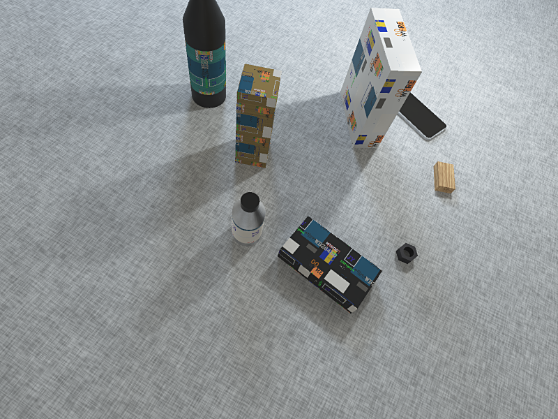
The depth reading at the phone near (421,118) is 87 centimeters.
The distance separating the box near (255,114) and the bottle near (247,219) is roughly 18 centimeters.
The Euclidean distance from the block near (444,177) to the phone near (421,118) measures 17 centimeters.
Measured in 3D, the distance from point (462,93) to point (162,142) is 74 centimeters.
